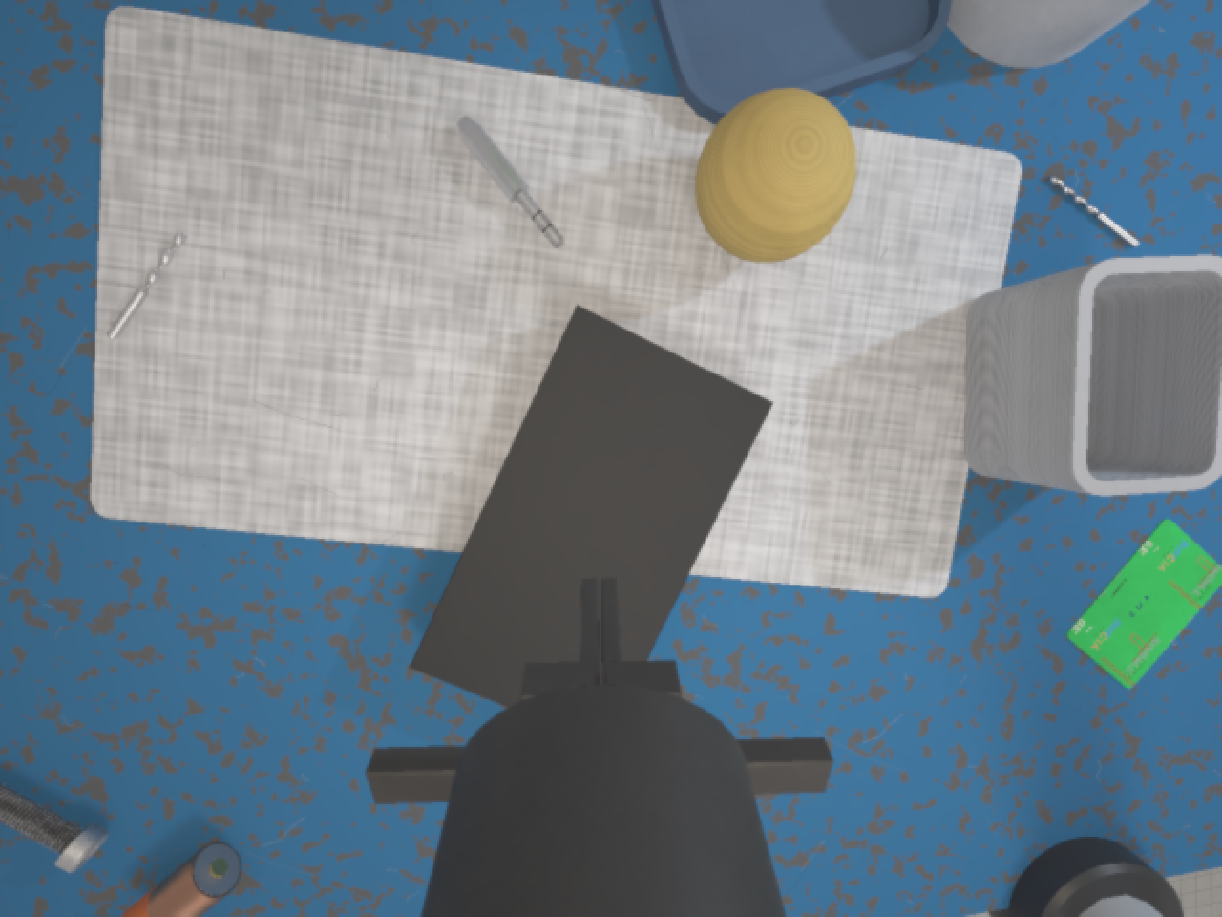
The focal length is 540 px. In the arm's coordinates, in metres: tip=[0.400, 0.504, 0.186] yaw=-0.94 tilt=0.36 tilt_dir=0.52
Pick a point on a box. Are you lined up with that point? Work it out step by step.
Box: pixel (590, 507)
Spot straight below the gripper: (590, 529)
Error right in the image ≈ 0.000 m
Error up in the image ≈ 0.010 m
Image right, in the arm's axes = (cos(yaw), sin(yaw)) = (cos(-0.94), sin(-0.94)) = (0.590, -0.808)
Image up, in the arm's axes = (-sin(yaw), cos(yaw)) = (0.808, 0.590)
Move = error right × image right + error up × image up = 0.000 × (0.590, -0.808) + 0.010 × (0.808, 0.590) = (0.008, 0.006) m
Goal = tip + move = (0.400, 0.504) + (0.008, 0.006) = (0.408, 0.510) m
Distance to move = √(0.008² + 0.006²) = 0.010 m
Lined up (within 0.02 m)? 0.010 < 0.02, so yes
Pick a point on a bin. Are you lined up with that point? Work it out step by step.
Bin: pixel (1133, 377)
Spot straight below the gripper: (590, 529)
Error right in the image ≈ 0.263 m
Error up in the image ≈ 0.070 m
Image right, in the arm's axes = (cos(yaw), sin(yaw)) = (cos(-0.94), sin(-0.94)) = (0.590, -0.808)
Image up, in the arm's axes = (-sin(yaw), cos(yaw)) = (0.808, 0.590)
Move = error right × image right + error up × image up = 0.263 × (0.590, -0.808) + 0.070 × (0.808, 0.590) = (0.212, -0.171) m
Goal = tip + move = (0.400, 0.504) + (0.212, -0.171) = (0.612, 0.333) m
Distance to move = √(0.212² + (-0.171)²) = 0.272 m
Lined up (within 0.02 m)? 0.272 ≥ 0.02, so no
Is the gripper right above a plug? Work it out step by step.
Plug: pixel (505, 174)
Spot straight below the gripper: (590, 529)
Error right in the image ≈ -0.037 m
Error up in the image ≈ 0.162 m
Image right, in the arm's axes = (cos(yaw), sin(yaw)) = (cos(-0.94), sin(-0.94)) = (0.590, -0.808)
Image up, in the arm's axes = (-sin(yaw), cos(yaw)) = (0.808, 0.590)
Move = error right × image right + error up × image up = -0.037 × (0.590, -0.808) + 0.162 × (0.808, 0.590) = (0.109, 0.125) m
Goal = tip + move = (0.400, 0.504) + (0.109, 0.125) = (0.509, 0.629) m
Distance to move = √(0.109² + 0.125²) = 0.166 m
Lined up (within 0.02 m)? 0.166 ≥ 0.02, so no
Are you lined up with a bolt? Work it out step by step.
Bolt: pixel (50, 830)
Spot straight below the gripper: (590, 529)
Error right in the image ≈ -0.265 m
Error up in the image ≈ -0.149 m
Image right, in the arm's axes = (cos(yaw), sin(yaw)) = (cos(-0.94), sin(-0.94)) = (0.590, -0.808)
Image up, in the arm's axes = (-sin(yaw), cos(yaw)) = (0.808, 0.590)
Move = error right × image right + error up × image up = -0.265 × (0.590, -0.808) + (-0.149) × (0.808, 0.590) = (-0.277, 0.126) m
Goal = tip + move = (0.400, 0.504) + (-0.277, 0.126) = (0.123, 0.630) m
Distance to move = √((-0.277)² + 0.126²) = 0.304 m
Lined up (within 0.02 m)? 0.304 ≥ 0.02, so no
